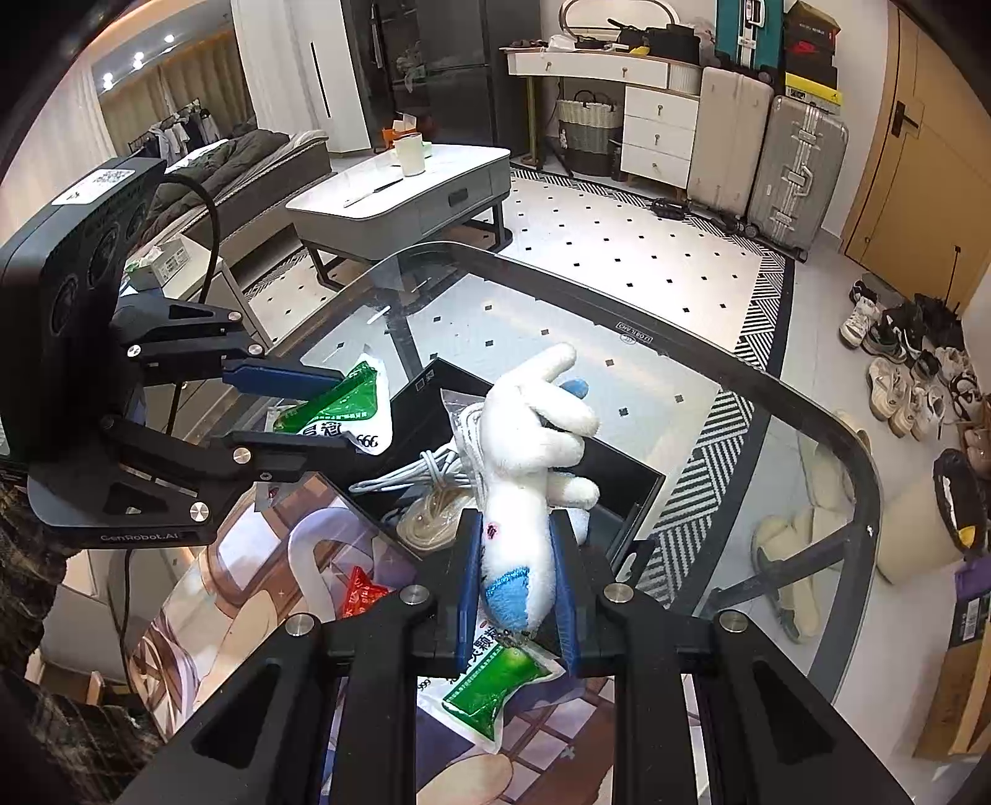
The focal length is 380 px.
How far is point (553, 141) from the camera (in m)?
1.824
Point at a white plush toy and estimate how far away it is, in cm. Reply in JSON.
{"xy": [527, 446], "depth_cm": 11.3}
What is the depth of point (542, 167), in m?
1.774
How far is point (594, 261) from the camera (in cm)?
118.1
